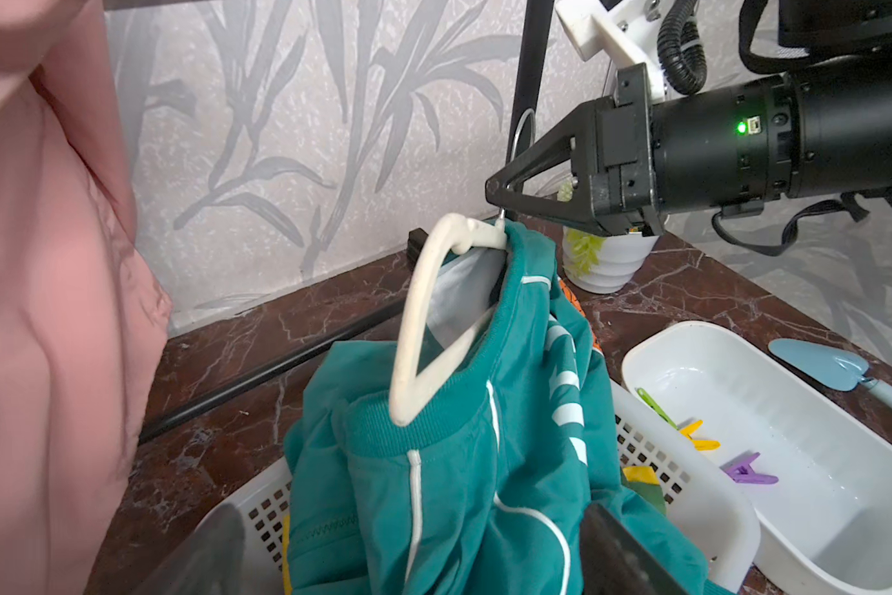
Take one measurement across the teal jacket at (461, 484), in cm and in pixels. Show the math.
Real size ≈ 25.0 cm
Edge pixels: (289, 568), (612, 412)
Size in the image = √((612 − 289)² + (568 − 412)²) = 359 px
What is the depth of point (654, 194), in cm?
21.1
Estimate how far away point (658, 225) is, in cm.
24.3
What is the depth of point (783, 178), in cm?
20.2
